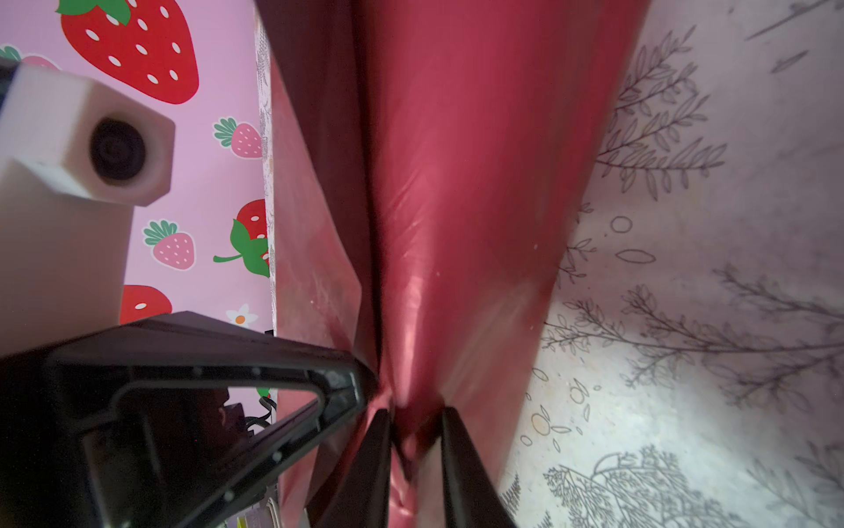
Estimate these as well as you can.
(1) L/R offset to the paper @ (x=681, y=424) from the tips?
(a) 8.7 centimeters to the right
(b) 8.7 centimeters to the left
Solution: (a)
